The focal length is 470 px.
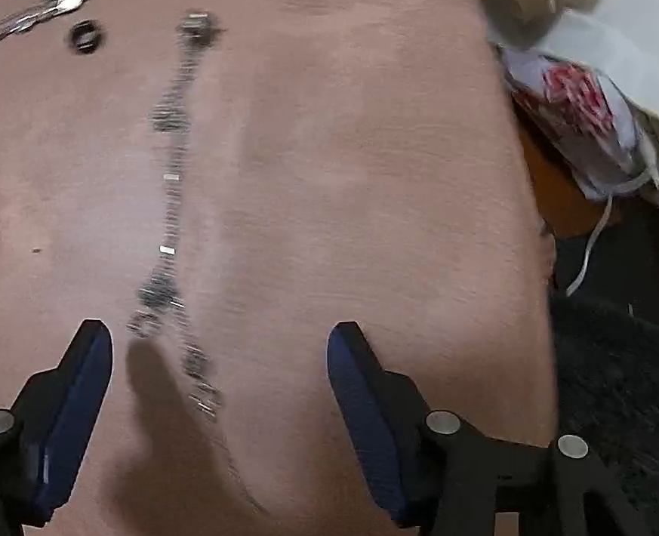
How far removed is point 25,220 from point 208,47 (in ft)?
0.298

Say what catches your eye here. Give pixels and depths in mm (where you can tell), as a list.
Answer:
- white plastic bag (600,107): 439 mm
- long silver chain (173,183)

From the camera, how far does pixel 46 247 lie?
13.6 centimetres

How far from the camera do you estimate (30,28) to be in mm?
144

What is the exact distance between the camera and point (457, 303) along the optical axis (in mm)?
144

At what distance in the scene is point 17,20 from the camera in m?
0.144

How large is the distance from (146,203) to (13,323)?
64mm

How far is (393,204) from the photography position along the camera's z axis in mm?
146

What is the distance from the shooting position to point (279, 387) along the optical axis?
0.138m

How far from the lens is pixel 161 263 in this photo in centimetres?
13.9

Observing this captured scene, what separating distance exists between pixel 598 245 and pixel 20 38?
0.645 metres

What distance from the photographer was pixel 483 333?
143mm

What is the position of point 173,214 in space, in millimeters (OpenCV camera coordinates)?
(-49, -17, 141)

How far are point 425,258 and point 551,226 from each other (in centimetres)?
54.3

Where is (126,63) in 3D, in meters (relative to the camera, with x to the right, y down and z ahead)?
(-0.072, -0.074, 0.145)
